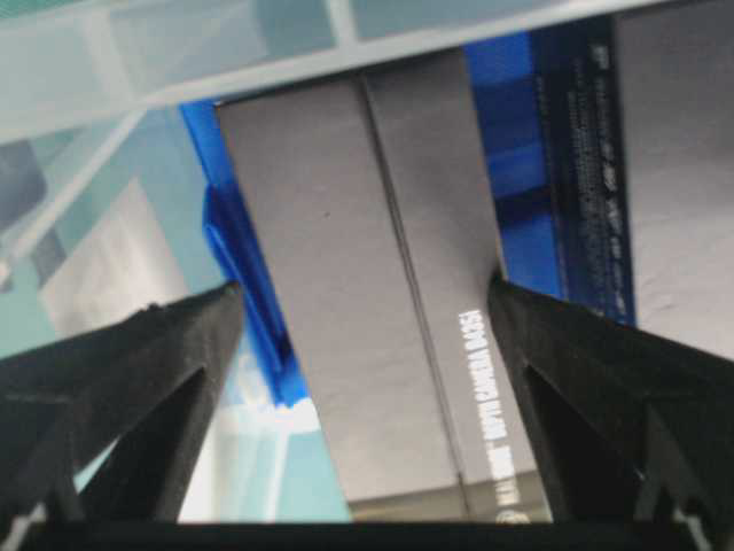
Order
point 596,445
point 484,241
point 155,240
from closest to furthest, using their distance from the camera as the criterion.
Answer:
point 596,445, point 484,241, point 155,240

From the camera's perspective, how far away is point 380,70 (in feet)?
0.45

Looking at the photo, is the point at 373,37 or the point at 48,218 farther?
the point at 48,218

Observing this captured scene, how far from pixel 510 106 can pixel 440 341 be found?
9.4 cm

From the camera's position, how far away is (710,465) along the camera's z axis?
0.09 meters

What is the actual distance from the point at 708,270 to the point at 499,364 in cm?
5.0

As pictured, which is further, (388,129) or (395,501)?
(395,501)

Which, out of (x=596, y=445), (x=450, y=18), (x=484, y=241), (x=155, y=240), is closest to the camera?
(x=450, y=18)

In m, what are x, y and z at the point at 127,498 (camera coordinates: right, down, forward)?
(-0.039, 0.039, 0.124)

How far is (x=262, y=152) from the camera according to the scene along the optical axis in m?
0.14

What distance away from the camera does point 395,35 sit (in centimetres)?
8.2

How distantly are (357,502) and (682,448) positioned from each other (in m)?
0.12

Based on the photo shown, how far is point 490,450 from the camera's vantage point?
0.18m

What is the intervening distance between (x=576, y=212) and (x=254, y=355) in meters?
0.12

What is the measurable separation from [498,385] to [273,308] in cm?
10.8

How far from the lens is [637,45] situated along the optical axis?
13.9 centimetres

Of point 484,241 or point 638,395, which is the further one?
point 484,241

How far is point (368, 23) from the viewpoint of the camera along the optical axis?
0.271ft

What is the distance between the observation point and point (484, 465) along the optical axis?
18.3 centimetres

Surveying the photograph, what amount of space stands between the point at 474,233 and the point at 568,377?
4.6cm

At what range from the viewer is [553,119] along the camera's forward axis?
210mm

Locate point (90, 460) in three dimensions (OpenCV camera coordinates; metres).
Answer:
(-0.035, 0.025, 0.095)

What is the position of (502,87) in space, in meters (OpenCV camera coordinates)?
(0.045, -0.056, 0.224)
